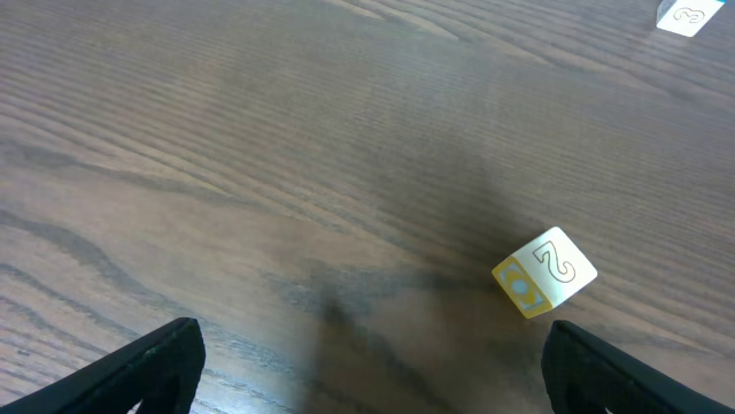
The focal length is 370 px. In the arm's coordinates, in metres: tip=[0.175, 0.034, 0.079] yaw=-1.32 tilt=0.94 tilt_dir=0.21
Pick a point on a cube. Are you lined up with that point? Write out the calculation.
Cube: at (547, 270)
Where the gripper would land if lowered vertically: (356, 368)
Offset right in the picture ≈ 0.087 m
Offset up in the picture ≈ 0.040 m
Picture right, in the arm's axes = (cos(yaw), sin(yaw)) = (cos(-1.32), sin(-1.32)) = (0.248, -0.969)
Picture up, in the arm's axes = (-sin(yaw), cos(yaw)) = (0.969, 0.248)
Move = offset right * picture right + offset up * picture up = 0.087 * (0.248, -0.969) + 0.040 * (0.969, 0.248) = (0.060, -0.074) m
Target = tip + move = (0.175, 0.034) + (0.060, -0.074) = (0.235, -0.040) m
Length of the move = sqrt(0.060^2 + (-0.074)^2) = 0.095 m
Lined up (within 0.02 m)? 0.095 >= 0.02, so no
